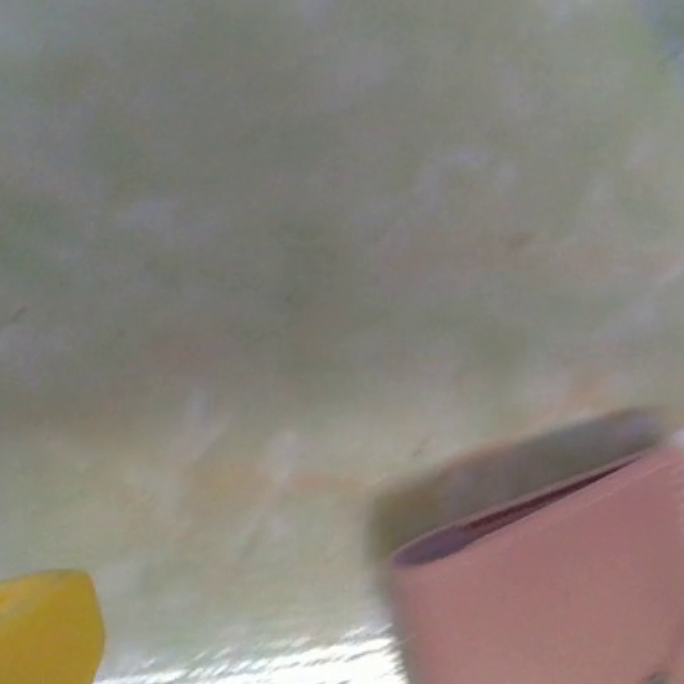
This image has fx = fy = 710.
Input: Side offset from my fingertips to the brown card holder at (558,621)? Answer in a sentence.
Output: Measured sideways from the fingers, the position of the brown card holder at (558,621) is 3 cm to the right.
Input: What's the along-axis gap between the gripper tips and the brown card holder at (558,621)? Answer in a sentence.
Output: In the gripper's forward direction, the gap from the tips to the brown card holder at (558,621) measures 5 cm.
